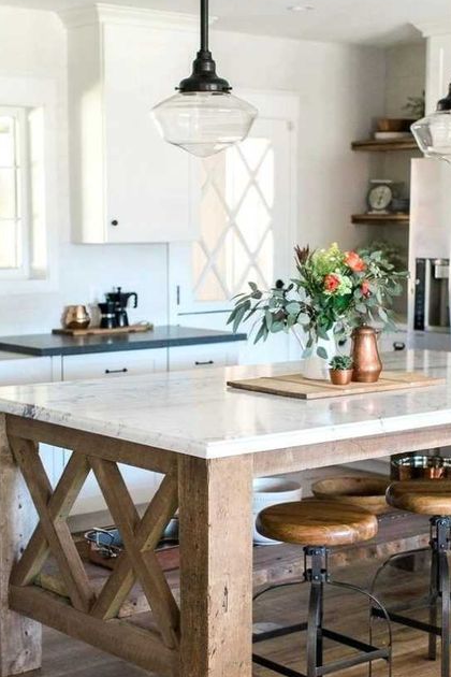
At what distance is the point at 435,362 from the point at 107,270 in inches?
94.4

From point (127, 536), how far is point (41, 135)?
3.44m

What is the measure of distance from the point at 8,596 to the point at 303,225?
4.20 meters

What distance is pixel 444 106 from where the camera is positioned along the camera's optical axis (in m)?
4.48

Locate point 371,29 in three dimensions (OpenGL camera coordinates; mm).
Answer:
(836, 1774, -7084)

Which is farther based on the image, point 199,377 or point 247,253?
point 247,253

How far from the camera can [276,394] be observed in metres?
3.93

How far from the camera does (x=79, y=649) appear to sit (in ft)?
14.0

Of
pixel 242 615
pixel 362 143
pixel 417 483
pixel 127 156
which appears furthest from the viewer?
pixel 362 143

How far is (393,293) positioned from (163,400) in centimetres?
88

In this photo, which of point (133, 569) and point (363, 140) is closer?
point (133, 569)

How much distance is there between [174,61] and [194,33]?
22 cm

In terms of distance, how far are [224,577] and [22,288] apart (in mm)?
3465

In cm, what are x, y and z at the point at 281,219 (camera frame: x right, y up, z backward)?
(35, 73, -757)

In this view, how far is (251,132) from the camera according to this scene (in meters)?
7.28

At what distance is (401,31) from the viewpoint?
7.18 meters

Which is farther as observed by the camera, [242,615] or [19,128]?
[19,128]

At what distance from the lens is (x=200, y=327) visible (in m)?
7.16

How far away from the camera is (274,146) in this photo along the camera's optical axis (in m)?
7.49

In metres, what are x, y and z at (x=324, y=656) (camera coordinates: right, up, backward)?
(0.34, -1.09, -4.16)

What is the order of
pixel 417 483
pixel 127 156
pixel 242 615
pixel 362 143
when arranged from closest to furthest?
pixel 242 615
pixel 417 483
pixel 127 156
pixel 362 143

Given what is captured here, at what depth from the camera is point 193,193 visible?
6706 mm

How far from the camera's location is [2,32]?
20.4ft
